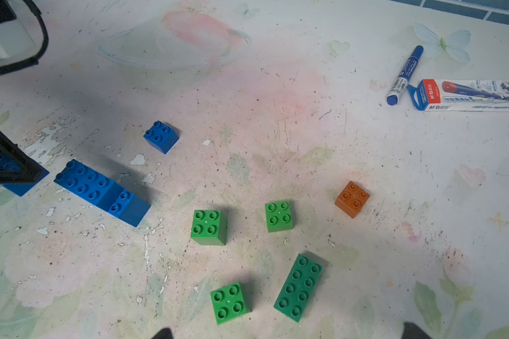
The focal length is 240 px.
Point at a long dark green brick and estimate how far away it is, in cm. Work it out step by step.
Pixel: (299, 288)
Endpoints: (286, 279), (312, 292)
Size in pixels = sqrt((312 - 286)**2 + (292 - 279)**2) = 29 px
Physical size ~ 3.2 cm
Distance from the camera = focal length * physical size / size in pixels = 240 * 3.2 / 29 = 26.5 cm
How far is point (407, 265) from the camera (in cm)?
30.2
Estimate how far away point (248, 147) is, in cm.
36.3
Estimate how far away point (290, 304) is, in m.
0.269
